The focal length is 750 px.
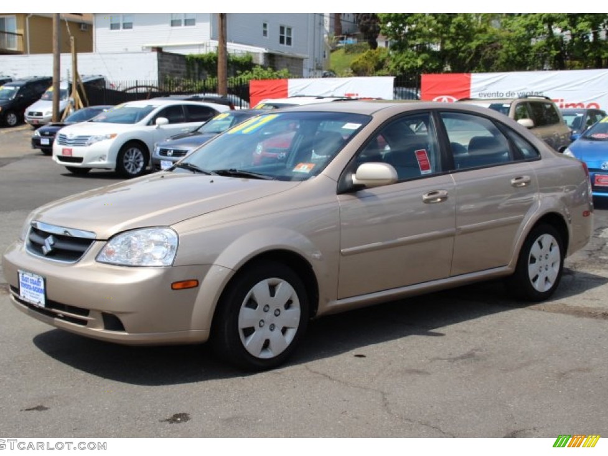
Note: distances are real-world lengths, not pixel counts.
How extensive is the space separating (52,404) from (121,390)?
0.39m

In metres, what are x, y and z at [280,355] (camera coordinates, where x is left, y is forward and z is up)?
(0.14, 4.65, -0.80)

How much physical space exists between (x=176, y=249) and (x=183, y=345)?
96 centimetres

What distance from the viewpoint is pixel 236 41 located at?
44212 millimetres

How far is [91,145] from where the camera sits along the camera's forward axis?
15.5m

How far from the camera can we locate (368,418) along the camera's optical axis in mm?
3938

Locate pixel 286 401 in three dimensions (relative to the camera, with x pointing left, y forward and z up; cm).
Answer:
(10, 414, -96)

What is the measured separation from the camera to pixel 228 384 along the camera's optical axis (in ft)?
14.4

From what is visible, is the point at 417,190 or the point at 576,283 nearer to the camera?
the point at 417,190

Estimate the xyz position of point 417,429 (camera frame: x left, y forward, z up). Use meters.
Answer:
(-0.58, 3.82, -1.03)

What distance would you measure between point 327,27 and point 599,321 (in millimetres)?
61758

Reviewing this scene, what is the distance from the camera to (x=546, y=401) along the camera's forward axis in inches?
167

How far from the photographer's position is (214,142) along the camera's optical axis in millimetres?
5918

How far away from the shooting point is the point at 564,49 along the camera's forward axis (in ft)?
111

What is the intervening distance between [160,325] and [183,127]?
44.0ft

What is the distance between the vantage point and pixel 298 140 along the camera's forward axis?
17.5 feet

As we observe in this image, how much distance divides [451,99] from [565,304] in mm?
17876

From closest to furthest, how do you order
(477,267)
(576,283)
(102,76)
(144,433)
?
(144,433)
(477,267)
(576,283)
(102,76)

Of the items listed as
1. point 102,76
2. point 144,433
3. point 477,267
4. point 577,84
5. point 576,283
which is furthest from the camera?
point 102,76

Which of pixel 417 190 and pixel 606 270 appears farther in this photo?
pixel 606 270

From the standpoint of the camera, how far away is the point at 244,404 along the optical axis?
13.4 feet

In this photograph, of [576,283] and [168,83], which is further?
[168,83]

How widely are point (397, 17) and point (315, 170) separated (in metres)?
35.0
